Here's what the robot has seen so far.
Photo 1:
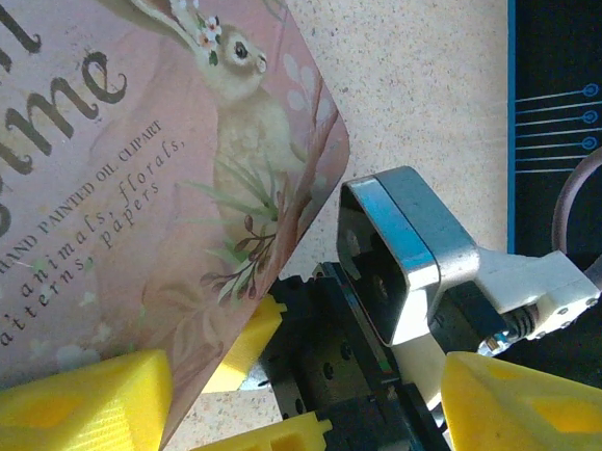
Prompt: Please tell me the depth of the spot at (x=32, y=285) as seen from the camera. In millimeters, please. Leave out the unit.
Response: 79

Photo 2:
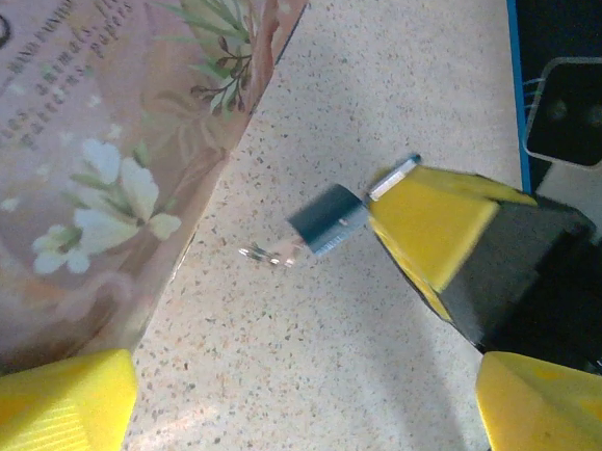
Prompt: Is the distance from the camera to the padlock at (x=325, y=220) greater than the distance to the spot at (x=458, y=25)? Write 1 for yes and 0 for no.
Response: 0

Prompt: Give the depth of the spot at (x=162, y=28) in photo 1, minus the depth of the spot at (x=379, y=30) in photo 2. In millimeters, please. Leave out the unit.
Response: -250

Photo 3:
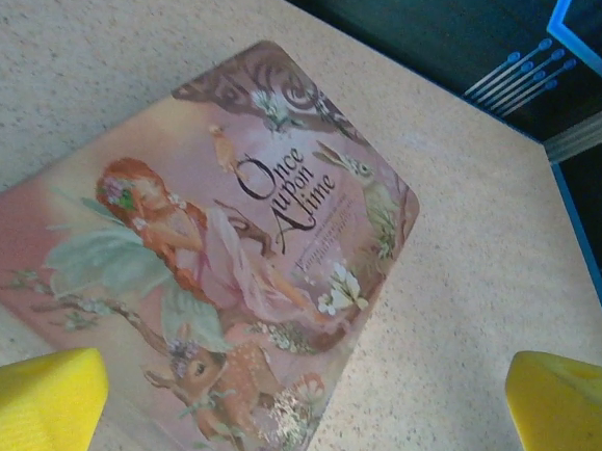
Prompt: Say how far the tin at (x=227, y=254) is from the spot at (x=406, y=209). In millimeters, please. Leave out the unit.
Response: 160

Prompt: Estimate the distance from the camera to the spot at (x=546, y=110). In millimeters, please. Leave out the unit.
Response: 734

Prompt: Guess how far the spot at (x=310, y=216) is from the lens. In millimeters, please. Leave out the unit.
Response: 256

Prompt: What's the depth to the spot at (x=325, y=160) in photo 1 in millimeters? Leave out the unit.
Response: 141

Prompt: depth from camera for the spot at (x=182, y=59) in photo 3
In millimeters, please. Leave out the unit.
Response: 358

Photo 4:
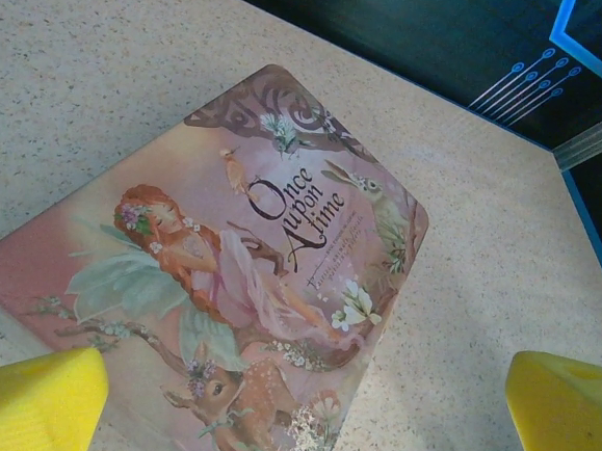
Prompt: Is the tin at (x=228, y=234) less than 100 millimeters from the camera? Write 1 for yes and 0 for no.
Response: 0

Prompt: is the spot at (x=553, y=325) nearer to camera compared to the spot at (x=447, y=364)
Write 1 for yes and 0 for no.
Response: 0

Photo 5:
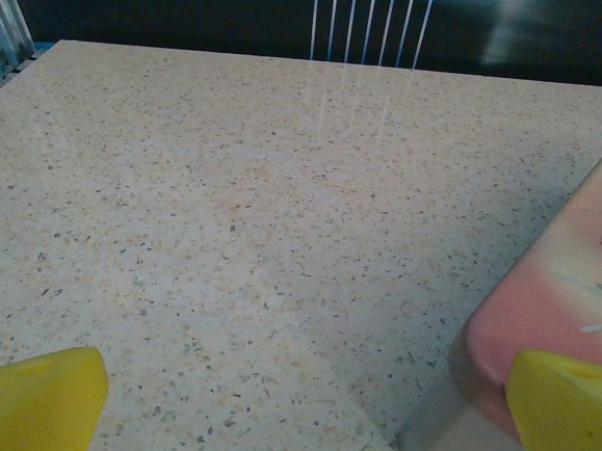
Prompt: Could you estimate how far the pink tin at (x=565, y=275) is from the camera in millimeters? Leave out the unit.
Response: 120

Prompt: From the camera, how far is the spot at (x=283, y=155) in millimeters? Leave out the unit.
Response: 297

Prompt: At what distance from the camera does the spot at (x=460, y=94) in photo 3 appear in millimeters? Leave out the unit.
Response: 683

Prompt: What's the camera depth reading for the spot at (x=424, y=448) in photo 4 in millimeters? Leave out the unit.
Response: 336

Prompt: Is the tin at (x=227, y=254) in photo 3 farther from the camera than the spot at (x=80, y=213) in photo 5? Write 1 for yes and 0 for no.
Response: 0

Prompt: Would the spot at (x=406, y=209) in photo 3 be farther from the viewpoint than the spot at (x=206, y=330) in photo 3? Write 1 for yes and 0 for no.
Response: 1

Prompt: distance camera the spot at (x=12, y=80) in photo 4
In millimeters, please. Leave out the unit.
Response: 284

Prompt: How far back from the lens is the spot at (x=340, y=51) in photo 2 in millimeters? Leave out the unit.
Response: 307

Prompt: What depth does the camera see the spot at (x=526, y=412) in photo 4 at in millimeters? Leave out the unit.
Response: 86

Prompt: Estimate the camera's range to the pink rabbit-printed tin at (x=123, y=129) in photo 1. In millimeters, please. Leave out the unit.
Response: 90

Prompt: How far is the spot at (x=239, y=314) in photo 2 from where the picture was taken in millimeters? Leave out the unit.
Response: 235

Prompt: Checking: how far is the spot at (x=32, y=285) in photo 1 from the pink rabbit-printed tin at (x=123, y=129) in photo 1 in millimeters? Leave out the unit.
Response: 38

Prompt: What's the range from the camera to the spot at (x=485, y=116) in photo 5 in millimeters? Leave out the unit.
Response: 355

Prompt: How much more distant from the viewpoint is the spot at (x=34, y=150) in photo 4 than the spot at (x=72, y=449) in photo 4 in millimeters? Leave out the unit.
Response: 191

